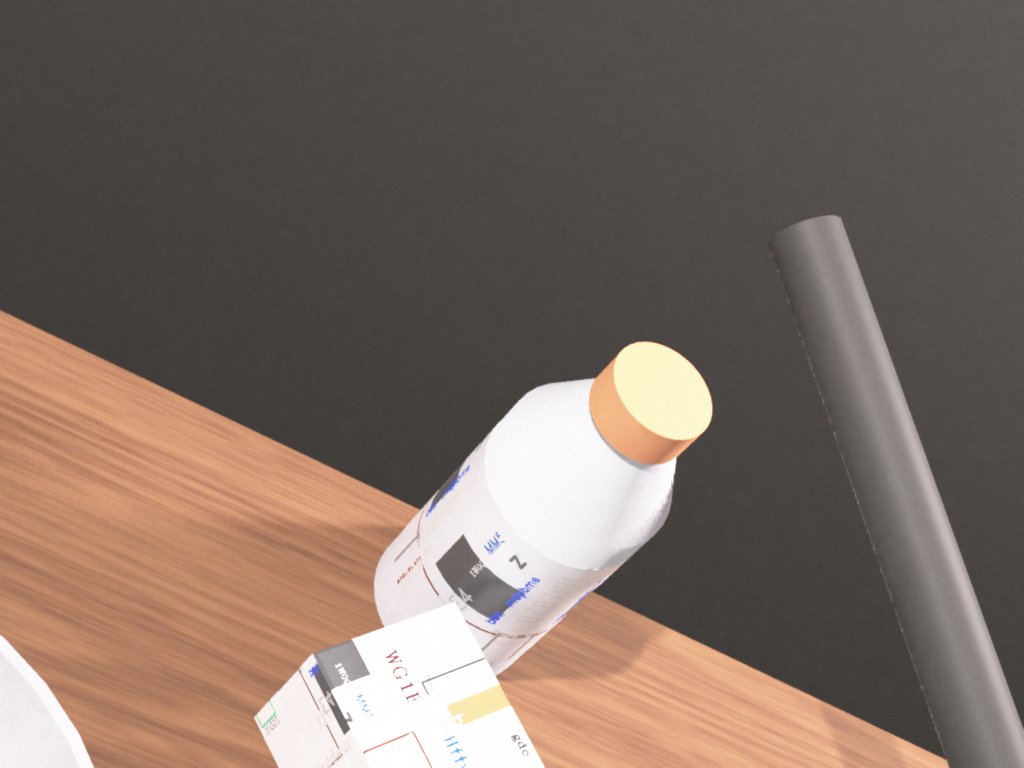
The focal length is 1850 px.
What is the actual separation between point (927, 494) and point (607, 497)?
9.0cm

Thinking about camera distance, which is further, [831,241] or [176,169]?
[176,169]

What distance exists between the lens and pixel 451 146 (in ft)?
2.924

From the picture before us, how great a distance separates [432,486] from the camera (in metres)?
1.091

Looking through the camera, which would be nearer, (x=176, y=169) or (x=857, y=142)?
(x=857, y=142)

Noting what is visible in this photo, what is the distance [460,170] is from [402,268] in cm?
8.0

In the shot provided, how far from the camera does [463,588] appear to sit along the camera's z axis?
52.5 cm

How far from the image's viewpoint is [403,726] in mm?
489

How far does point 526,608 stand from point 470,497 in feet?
0.120

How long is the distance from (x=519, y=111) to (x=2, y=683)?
19.42 inches

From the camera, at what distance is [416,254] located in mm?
950

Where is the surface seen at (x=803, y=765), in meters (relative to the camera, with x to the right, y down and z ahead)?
(0.095, 0.125, 0.606)

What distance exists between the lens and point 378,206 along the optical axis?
930mm

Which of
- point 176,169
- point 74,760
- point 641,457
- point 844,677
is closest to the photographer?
point 74,760

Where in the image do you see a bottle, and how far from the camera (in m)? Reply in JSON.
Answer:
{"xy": [549, 502], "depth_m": 0.491}

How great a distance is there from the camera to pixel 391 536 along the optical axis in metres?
0.576

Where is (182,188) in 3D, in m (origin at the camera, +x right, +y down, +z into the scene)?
(-0.169, -0.100, 0.946)

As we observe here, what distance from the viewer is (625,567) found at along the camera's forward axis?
1.114m
